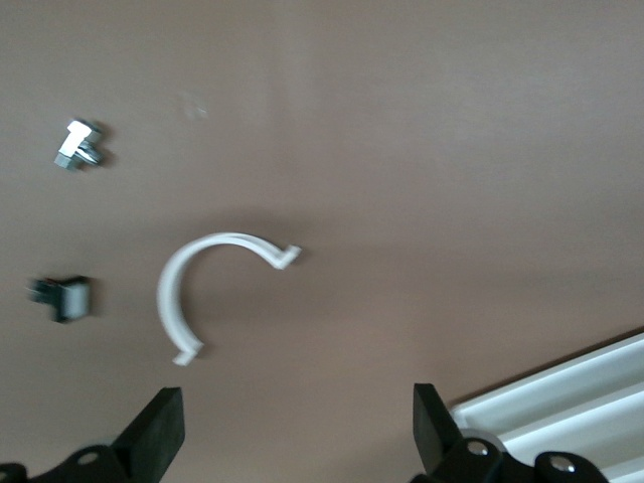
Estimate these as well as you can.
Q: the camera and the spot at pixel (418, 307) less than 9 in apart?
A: Nope.
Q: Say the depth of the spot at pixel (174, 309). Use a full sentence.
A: The spot at pixel (174, 309) has a depth from the camera of 18.0 in.
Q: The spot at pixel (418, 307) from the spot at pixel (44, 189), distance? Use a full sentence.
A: The direct distance between the spot at pixel (418, 307) and the spot at pixel (44, 189) works out to 17.8 in.
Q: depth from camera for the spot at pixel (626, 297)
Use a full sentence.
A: The estimated depth of the spot at pixel (626, 297) from the camera is 16.9 in.
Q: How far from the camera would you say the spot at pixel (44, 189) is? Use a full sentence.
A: The spot at pixel (44, 189) appears at a camera distance of 17.7 in.
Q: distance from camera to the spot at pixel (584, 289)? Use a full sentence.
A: The camera sees the spot at pixel (584, 289) at a depth of 16.9 in.
